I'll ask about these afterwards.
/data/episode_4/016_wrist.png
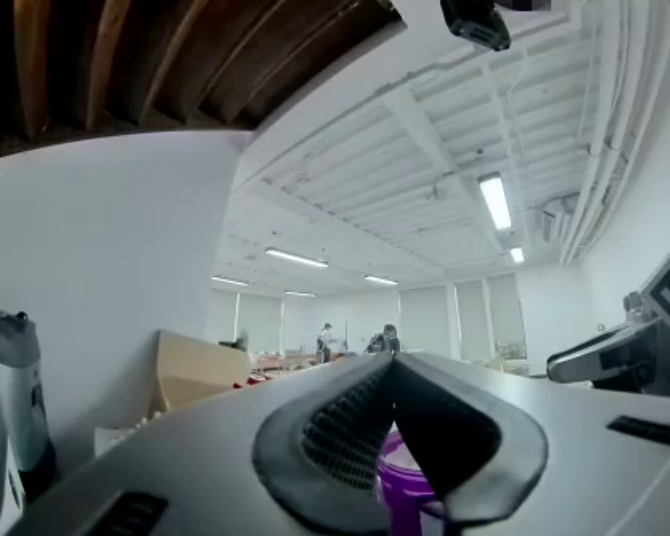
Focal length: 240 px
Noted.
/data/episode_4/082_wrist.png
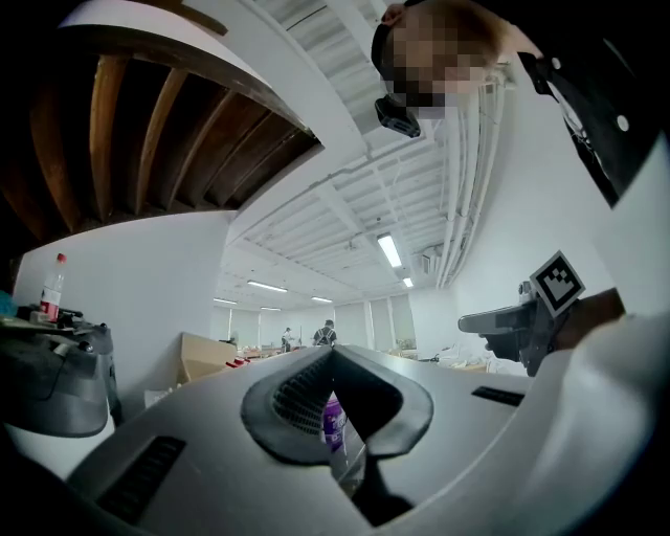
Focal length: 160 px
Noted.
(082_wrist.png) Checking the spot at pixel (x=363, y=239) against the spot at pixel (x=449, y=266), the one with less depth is the spot at pixel (x=363, y=239).
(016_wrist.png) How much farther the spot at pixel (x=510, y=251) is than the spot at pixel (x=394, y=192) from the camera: 95 centimeters.
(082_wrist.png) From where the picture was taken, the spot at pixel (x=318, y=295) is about 513 centimeters away.
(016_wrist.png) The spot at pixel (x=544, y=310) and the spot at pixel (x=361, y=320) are 387 centimeters apart.
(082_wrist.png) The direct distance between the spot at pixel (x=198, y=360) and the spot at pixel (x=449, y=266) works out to 417 centimeters.
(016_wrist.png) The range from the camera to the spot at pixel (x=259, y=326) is 609 centimeters.
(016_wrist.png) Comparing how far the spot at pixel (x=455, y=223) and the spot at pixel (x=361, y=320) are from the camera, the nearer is the spot at pixel (x=455, y=223).
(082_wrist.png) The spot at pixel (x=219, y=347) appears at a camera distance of 119 centimeters.
